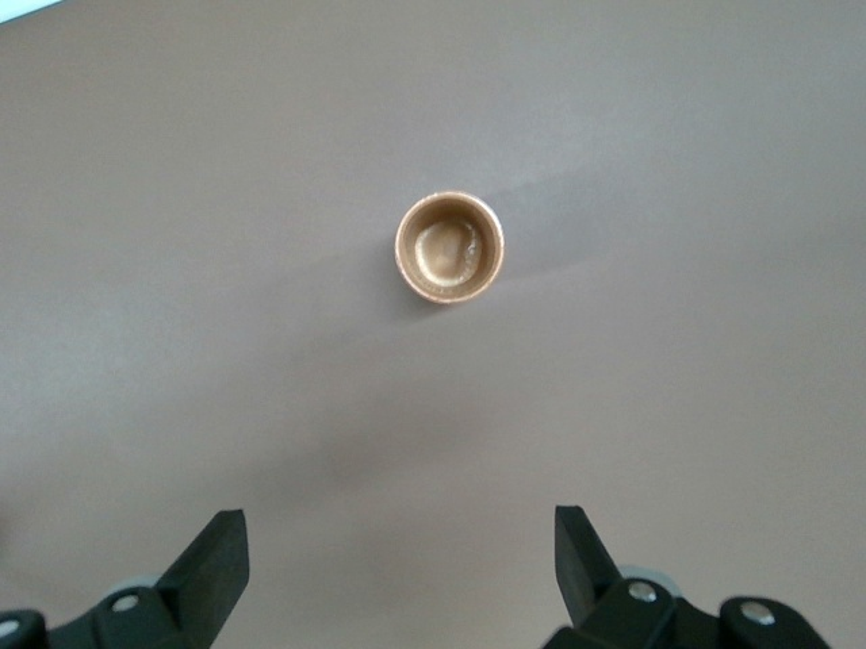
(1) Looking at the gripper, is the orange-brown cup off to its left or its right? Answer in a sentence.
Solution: With respect to the fingers, the orange-brown cup is located on the right.
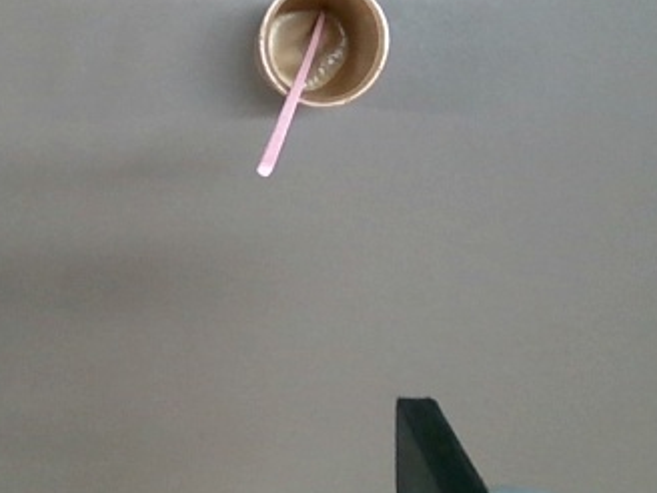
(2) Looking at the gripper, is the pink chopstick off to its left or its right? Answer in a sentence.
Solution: With respect to the fingers, the pink chopstick is located on the right.
